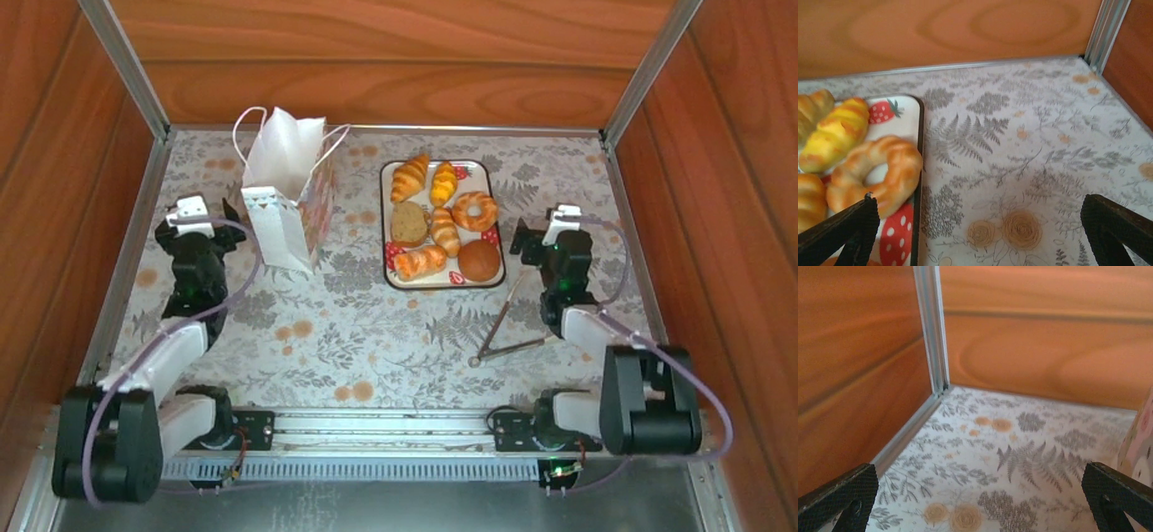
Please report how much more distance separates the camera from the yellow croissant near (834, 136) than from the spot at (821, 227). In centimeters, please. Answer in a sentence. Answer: The depth of the yellow croissant near (834, 136) exceeds that of the spot at (821, 227) by 20.1 centimeters.
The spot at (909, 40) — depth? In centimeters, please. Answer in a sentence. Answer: Looking through the camera, the spot at (909, 40) is about 44.1 centimeters away.
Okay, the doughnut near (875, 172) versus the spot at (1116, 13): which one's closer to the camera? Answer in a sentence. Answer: In the comparison between the doughnut near (875, 172) and the spot at (1116, 13), the closer to the camera is the doughnut near (875, 172).
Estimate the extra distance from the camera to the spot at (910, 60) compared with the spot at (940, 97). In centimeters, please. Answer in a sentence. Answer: Along the viewing axis, the spot at (910, 60) lies beyond the spot at (940, 97) by 9.7 centimeters.
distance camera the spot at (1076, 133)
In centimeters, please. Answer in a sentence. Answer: The camera is separated from the spot at (1076, 133) by 30.1 centimeters.
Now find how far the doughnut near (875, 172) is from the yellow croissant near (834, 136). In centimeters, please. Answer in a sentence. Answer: The distance separating the yellow croissant near (834, 136) and the doughnut near (875, 172) is roughly 7.0 centimeters.
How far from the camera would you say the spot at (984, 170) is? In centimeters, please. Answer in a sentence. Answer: The spot at (984, 170) lies at roughly 26.5 centimeters from the camera.
